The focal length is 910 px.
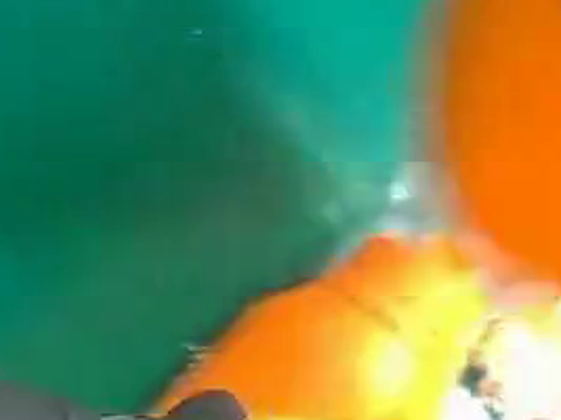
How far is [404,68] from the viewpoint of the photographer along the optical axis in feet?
0.991

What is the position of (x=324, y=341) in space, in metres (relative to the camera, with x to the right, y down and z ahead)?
(0.012, 0.036, 0.247)

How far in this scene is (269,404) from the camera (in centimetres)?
24.2

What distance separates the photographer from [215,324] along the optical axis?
294mm

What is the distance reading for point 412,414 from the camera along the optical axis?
0.839 feet

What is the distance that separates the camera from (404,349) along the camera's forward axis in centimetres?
25.3

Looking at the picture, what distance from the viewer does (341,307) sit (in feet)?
0.829

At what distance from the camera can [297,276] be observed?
31.2cm

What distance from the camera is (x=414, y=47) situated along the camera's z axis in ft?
0.988

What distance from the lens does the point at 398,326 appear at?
0.831 feet
